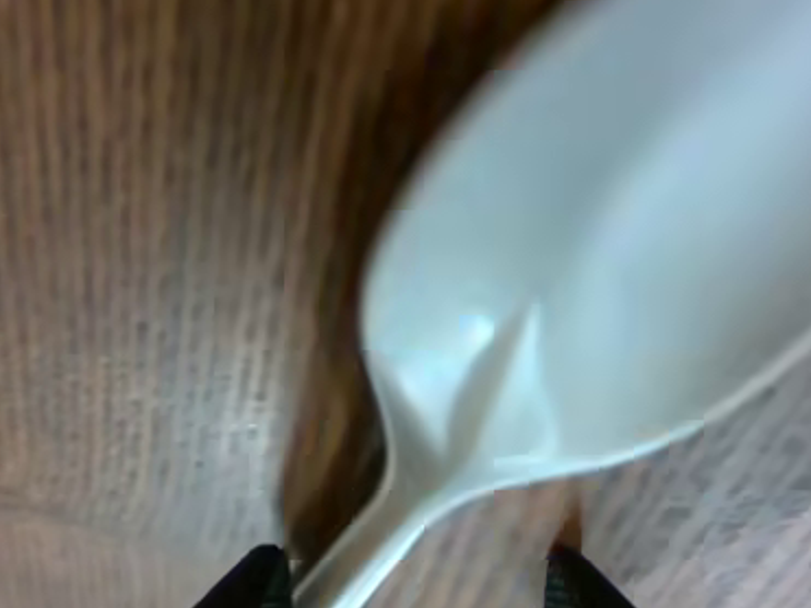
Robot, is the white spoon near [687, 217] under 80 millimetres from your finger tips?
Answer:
Yes.
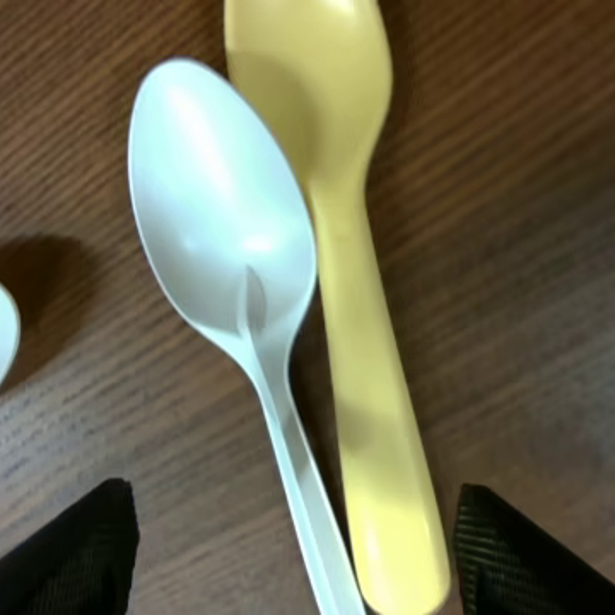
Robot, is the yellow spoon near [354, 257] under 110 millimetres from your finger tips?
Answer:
Yes.
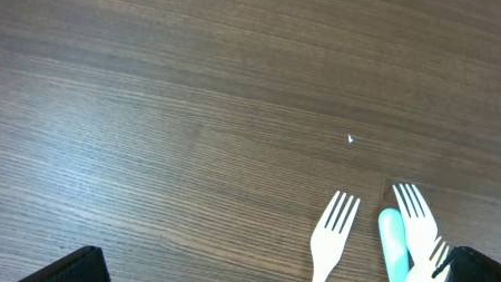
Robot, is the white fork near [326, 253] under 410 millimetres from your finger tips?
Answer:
Yes.
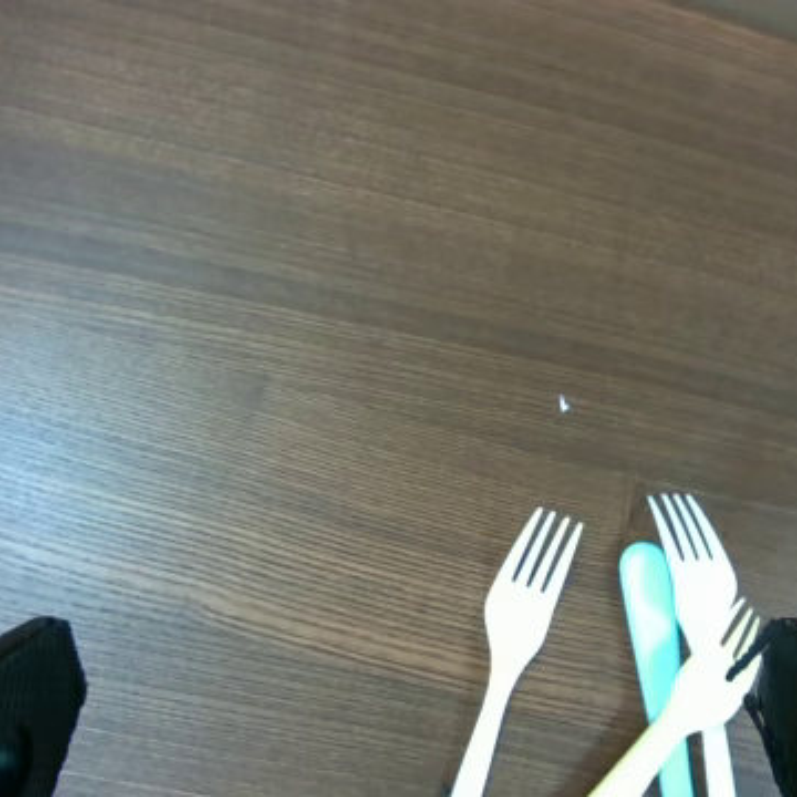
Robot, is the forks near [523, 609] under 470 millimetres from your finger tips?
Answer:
Yes.
